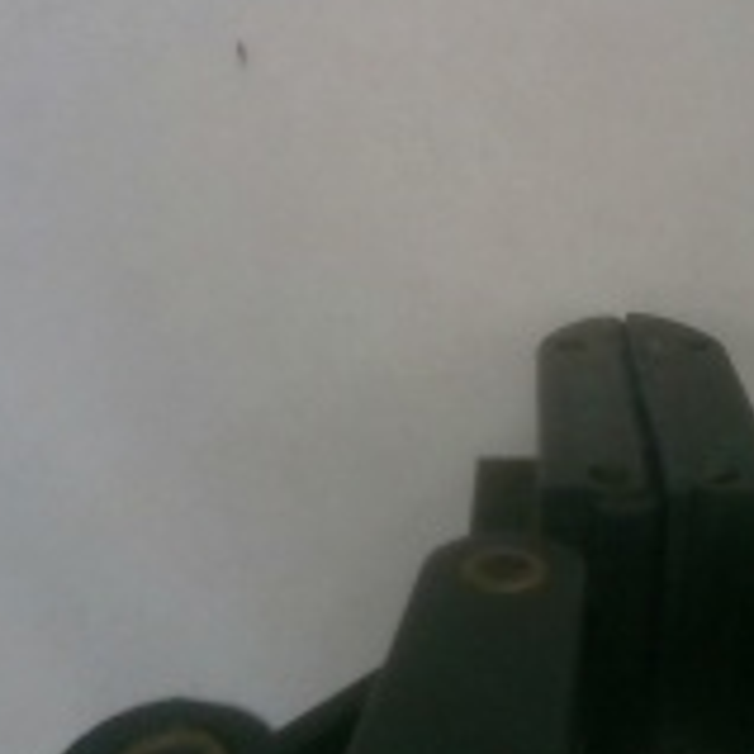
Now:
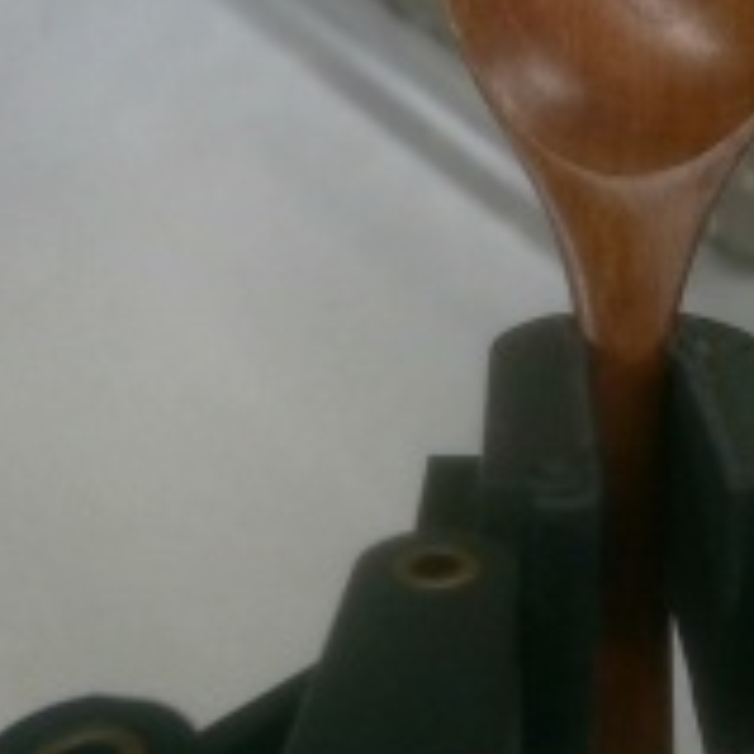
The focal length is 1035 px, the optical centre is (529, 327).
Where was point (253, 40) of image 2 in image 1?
out of view
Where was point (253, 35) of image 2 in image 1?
out of view
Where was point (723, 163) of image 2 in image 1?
moved
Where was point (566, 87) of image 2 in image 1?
moved
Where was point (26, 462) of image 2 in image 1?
out of view
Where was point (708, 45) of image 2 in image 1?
moved
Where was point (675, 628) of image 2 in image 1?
on the gripper
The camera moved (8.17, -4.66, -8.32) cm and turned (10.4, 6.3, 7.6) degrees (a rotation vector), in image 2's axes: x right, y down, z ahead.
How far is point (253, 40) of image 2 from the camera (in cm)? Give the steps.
Match in image 1: out of view, so can't triangulate
Depth by eye ~ 23.9 cm
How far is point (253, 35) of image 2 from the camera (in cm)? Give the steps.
Match in image 1: out of view, so can't triangulate
Depth by eye ~ 24.0 cm
